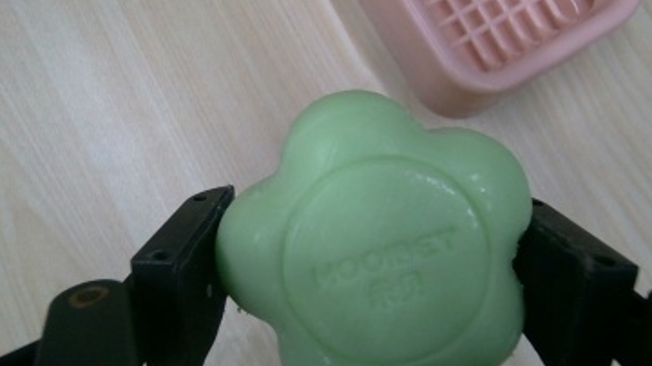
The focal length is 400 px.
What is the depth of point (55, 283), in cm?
16.7
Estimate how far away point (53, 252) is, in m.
0.168
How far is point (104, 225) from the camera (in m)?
0.168
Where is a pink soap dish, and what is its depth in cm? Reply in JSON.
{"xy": [480, 24], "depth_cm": 15.7}
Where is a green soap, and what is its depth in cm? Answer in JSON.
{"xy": [366, 241], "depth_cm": 6.2}
